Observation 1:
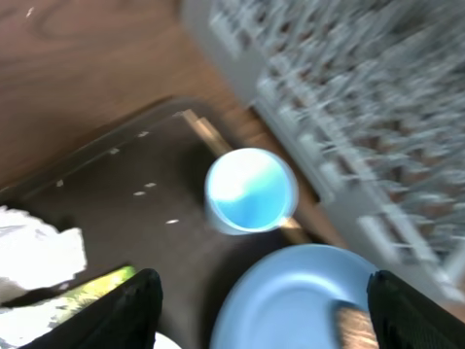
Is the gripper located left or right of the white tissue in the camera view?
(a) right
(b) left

(a)

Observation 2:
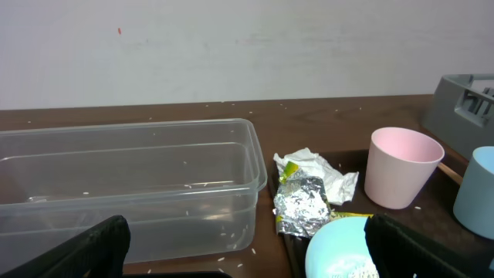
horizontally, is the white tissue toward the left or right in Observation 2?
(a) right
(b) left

(a)

